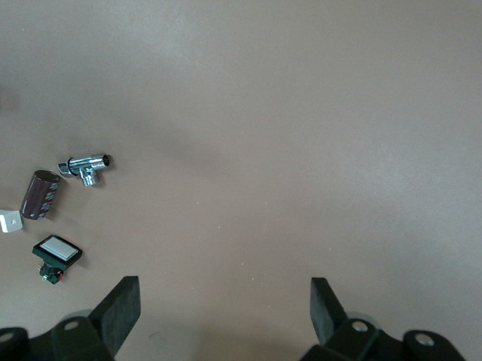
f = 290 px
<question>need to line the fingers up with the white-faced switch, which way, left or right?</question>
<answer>left</answer>
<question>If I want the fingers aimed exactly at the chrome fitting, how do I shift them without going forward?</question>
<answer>18.4 cm to the left, 6.8 cm up</answer>
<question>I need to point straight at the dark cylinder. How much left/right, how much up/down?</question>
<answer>24.7 cm to the left, 3.0 cm up</answer>
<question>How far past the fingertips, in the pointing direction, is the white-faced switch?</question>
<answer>21.3 cm</answer>
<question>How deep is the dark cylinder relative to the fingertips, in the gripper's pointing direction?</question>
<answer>20.7 cm</answer>
